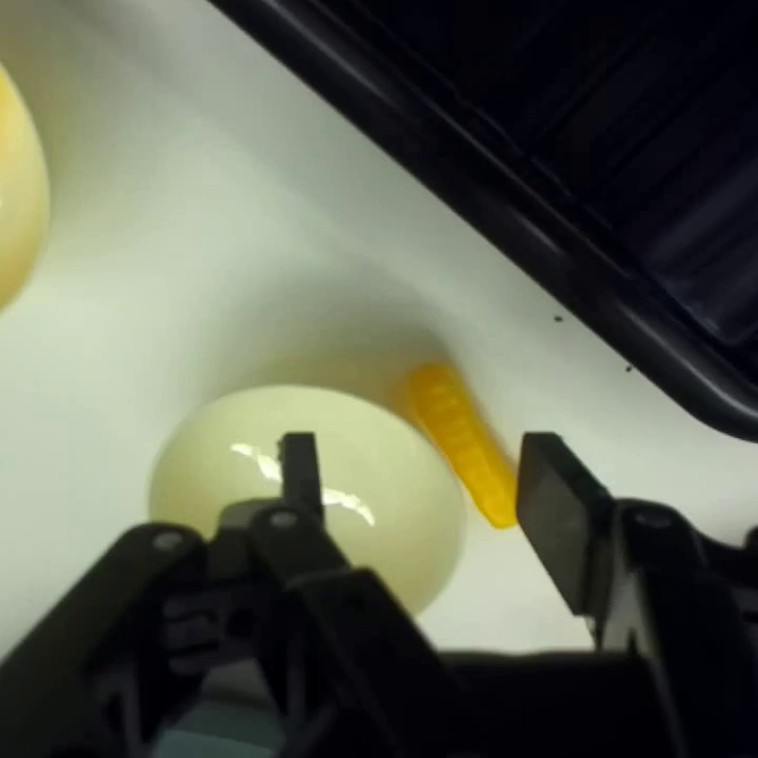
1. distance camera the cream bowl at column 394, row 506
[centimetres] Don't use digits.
Twenty-two centimetres
